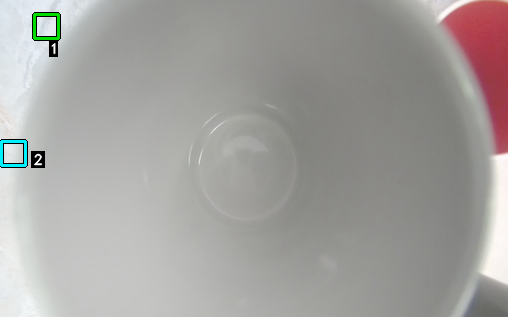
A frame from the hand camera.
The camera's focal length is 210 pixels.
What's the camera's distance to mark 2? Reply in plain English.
Approximately 195 mm.

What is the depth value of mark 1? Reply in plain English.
Roughly 202 mm from the viewpoint.

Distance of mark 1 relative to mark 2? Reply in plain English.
~111 mm

